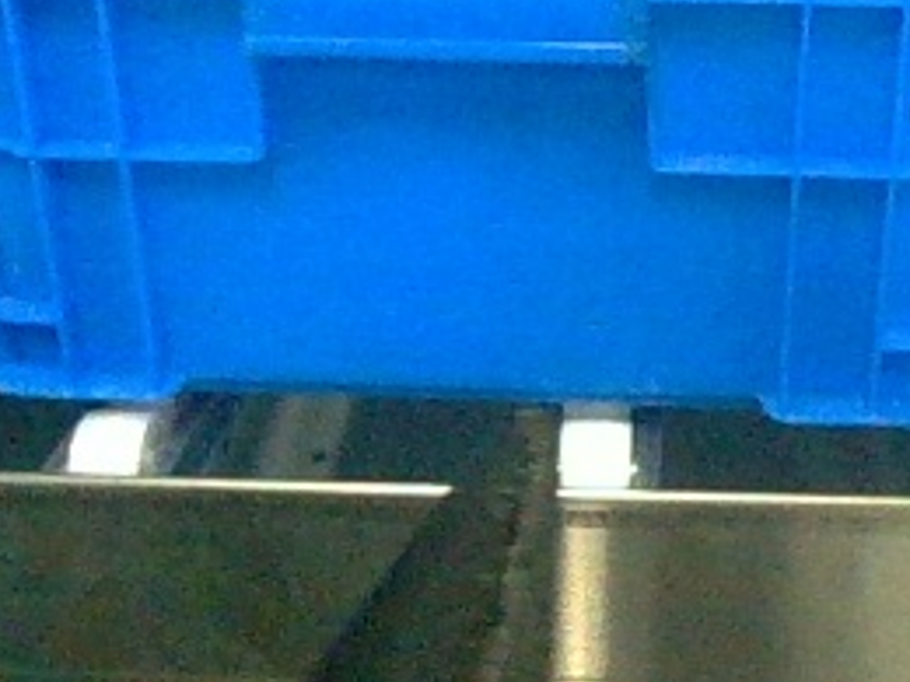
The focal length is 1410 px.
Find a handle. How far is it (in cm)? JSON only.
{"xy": [320, 5], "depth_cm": 35.8}
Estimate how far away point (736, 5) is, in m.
0.363
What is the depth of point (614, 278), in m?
0.405
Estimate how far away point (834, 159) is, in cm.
38.7
